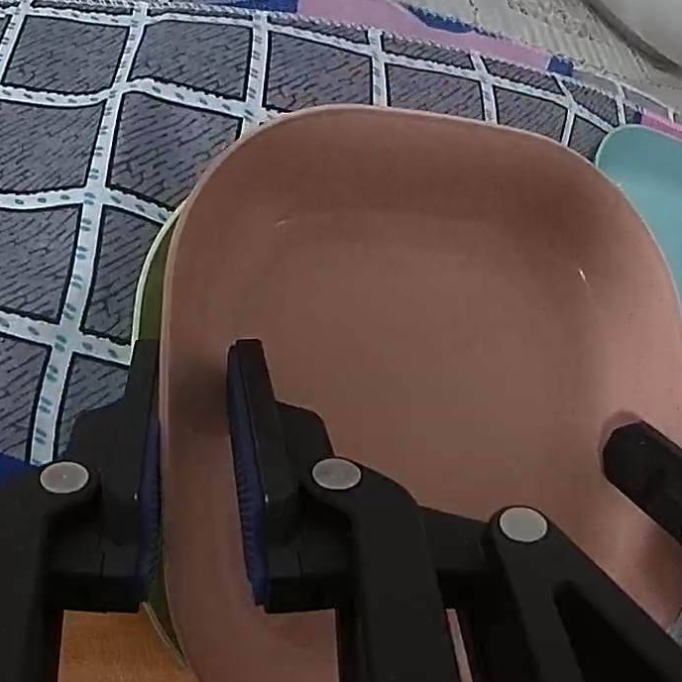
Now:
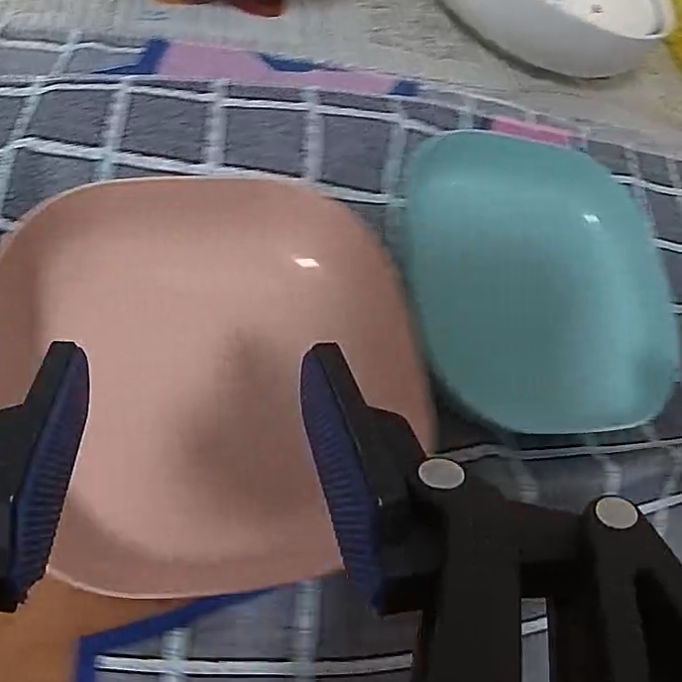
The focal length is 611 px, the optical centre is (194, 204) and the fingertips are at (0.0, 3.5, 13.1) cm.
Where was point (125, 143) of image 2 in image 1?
[271, 97]
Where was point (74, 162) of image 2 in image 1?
[208, 117]
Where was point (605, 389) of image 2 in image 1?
out of view
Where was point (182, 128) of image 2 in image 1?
[341, 85]
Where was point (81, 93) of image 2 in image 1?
[205, 27]
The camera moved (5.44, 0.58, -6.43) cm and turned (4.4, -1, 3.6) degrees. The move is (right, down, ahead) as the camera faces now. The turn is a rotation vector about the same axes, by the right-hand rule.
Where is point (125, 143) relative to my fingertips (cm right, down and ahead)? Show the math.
Match in image 1: (271, 97)
Lens distortion: small
Corrected for the turn = (271, 97) rotated by (-4.4, 1, -3.6) degrees = (276, 140)
Shift in x = 276 − 125 = 151 px
Pixels from centre = 276 − 194 = 82 px
Depth = (focal length × move right − pixels from centre × move ahead) / shift = (611 × 5.44 − 82 × (-6.43)) / 151 = (3323.84 − (-527.26)) / 151 = 3851.1 / 151 = 25.5 cm
Right of the camera = (x − centre x) × depth / focal length = (125 − 194) × 25.5 / 611 = -2.9 cm
Down from the camera = (y − centre y) × depth / focal length = (143 − 204) × 25.5 / 611 = -2.5 cm
Offset = (right, down, depth) − fingertips = (-2.9, -2.5, 25.5) − (0.0, 3.5, 13.1) = (-2.9, -6.0, 12.4) cm
Between the fingers? no
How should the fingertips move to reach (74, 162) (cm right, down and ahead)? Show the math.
Match in image 1: (208, 117)
Lens distortion: small
Corrected for the turn = (208, 117) rotated by (-4.4, 1, -3.6) degrees = (215, 163)
Shift in x = 215 − 74 = 141 px
Pixels from centre = 215 − 194 = 21 px
Depth = (focal length × move right − pixels from centre × move ahead) / shift = (611 × 5.44 − 21 × (-6.43)) / 141 = (3323.84 − (-135.03)) / 141 = 3458.87 / 141 = 24.5 cm
Right of the camera = (x − centre x) × depth / focal length = (74 − 194) × 24.5 / 611 = -4.8 cm
Down from the camera = (y − centre y) × depth / focal length = (162 − 204) × 24.5 / 611 = -1.7 cm
Offset = (right, down, depth) − fingertips = (-4.8, -1.7, 24.5) − (0.0, 3.5, 13.1) = (-4.8, -5.2, 11.4) cm
Between the fingers? no
